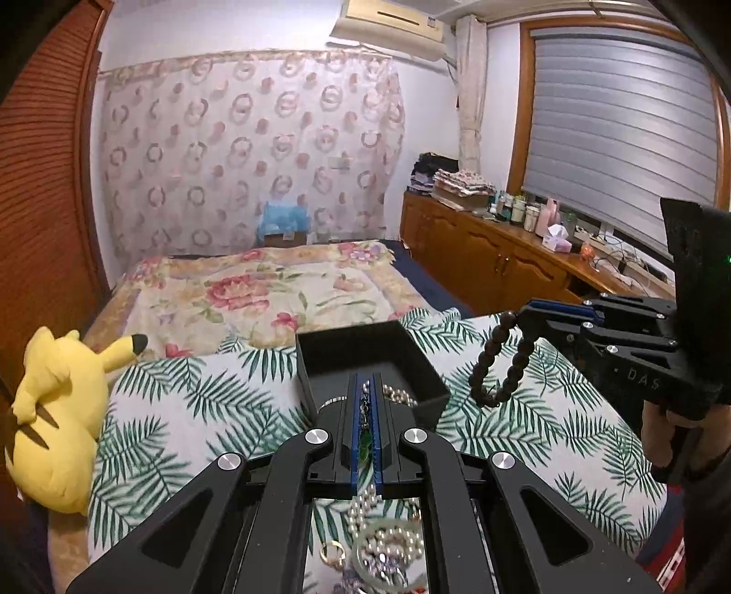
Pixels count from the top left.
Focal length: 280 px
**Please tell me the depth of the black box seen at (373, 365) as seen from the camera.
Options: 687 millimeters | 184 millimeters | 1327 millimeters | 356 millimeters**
356 millimeters

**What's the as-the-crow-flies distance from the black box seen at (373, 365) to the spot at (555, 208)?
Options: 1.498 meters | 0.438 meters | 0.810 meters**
1.498 meters

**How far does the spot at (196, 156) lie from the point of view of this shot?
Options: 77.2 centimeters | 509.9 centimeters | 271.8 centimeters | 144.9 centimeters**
144.9 centimeters

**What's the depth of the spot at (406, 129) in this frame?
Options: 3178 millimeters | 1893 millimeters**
1893 millimeters

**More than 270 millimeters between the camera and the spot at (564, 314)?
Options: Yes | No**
No

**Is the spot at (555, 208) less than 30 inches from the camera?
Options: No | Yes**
No

